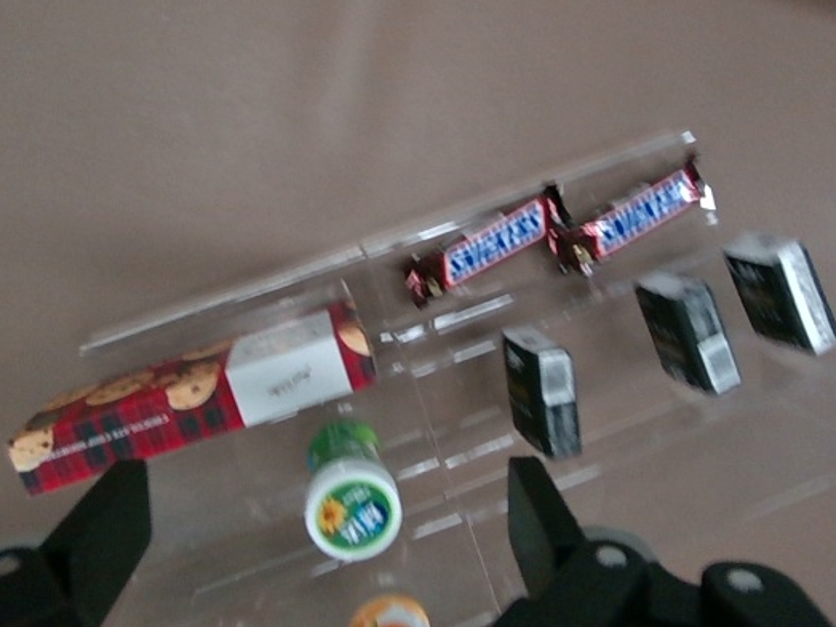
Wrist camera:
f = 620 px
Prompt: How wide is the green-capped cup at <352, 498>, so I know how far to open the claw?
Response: About 53 mm

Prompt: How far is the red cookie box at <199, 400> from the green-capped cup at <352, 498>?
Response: About 118 mm

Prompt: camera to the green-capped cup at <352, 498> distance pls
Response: About 353 mm

